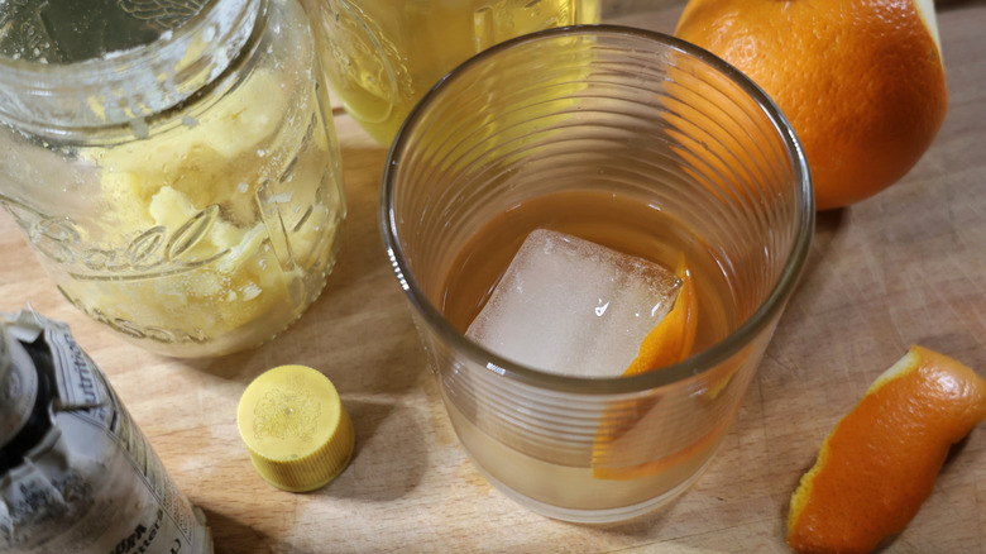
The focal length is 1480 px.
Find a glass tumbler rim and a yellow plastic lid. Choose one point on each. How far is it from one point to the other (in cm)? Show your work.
Glass tumbler rim: pixel (618, 381), depth: about 28.7 cm
Yellow plastic lid: pixel (295, 428), depth: about 35.5 cm
Difference across the image: about 7.4 cm
Depth difference = 35.5 - 28.7 = 6.8 cm
Straight-line distance = sqrt(difference across the image^2 + depth difference^2) = sqrt(7.4^2 + 6.8^2) = 10.0 cm
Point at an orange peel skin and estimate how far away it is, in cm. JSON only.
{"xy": [654, 358], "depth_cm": 32.4}
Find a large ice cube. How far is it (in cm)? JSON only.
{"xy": [574, 305], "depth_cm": 34.3}
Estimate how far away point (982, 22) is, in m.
0.431
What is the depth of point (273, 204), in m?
0.357
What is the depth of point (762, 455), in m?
0.362
